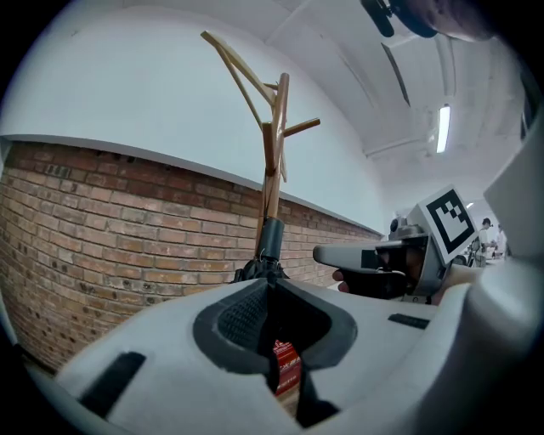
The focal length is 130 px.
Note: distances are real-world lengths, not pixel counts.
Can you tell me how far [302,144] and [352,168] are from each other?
2.981 feet

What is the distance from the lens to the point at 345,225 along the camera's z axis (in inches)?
52.81

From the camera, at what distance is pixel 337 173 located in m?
1.07

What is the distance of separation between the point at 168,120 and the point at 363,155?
2.46m

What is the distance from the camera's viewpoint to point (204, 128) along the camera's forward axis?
434 mm

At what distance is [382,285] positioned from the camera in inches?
4.64

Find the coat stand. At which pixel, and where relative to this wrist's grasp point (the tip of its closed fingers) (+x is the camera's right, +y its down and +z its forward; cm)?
(270,162), offset (-1.1, -14.4, 9.6)

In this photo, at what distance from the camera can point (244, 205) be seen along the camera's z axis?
2.166 feet

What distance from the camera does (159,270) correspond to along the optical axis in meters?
0.41

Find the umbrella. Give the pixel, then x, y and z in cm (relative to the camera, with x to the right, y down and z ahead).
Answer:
[269,242], at (-0.4, 3.3, 16.0)

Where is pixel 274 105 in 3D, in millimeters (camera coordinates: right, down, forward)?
(7, -286, 269)

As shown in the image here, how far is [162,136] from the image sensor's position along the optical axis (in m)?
0.34

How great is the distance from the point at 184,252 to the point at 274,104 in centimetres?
62.2

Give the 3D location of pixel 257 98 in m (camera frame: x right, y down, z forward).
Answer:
(-0.086, -0.712, 0.610)

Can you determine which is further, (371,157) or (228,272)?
(371,157)

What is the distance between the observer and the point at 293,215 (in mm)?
870

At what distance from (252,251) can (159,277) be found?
454 millimetres

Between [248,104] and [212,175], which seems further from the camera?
[212,175]
